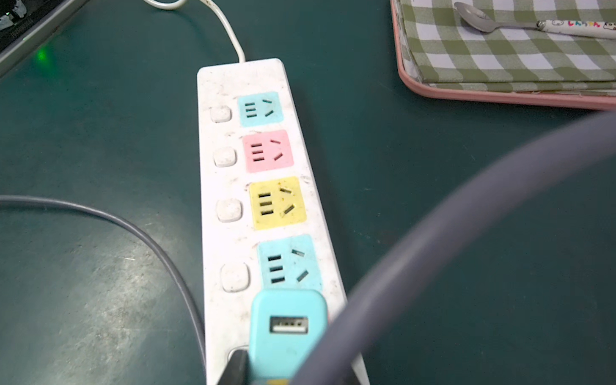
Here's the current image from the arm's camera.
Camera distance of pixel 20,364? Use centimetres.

15.1 centimetres

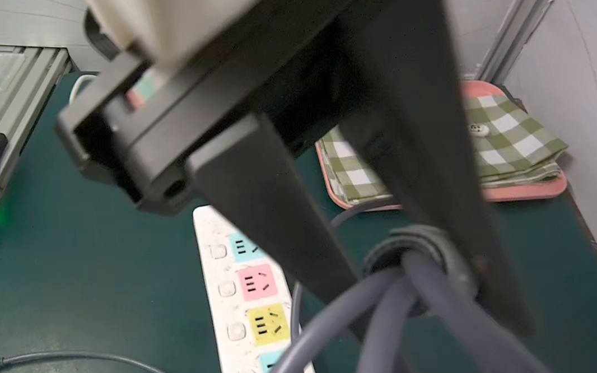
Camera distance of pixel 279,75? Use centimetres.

8.8 centimetres

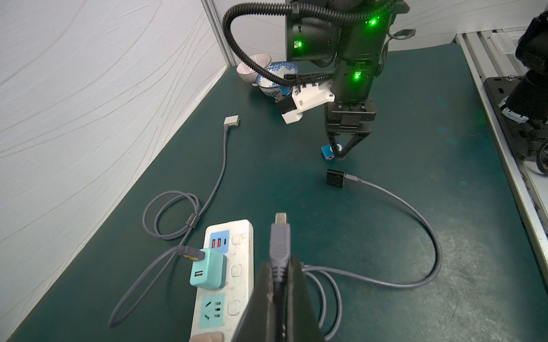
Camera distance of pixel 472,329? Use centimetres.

20.7 centimetres

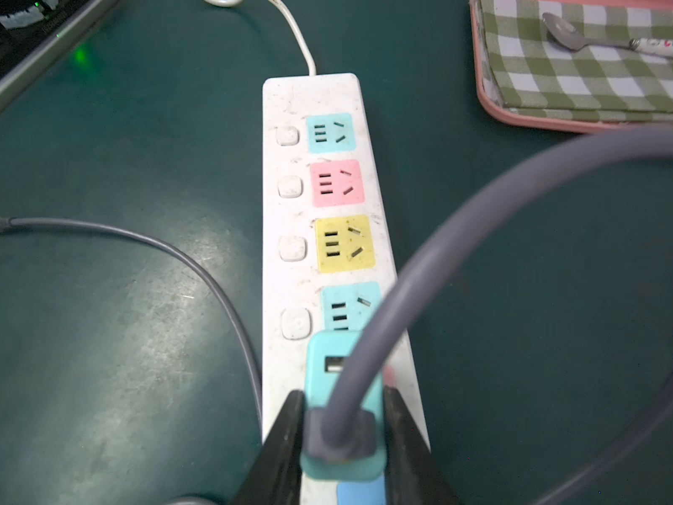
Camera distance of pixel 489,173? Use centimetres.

23.9 centimetres

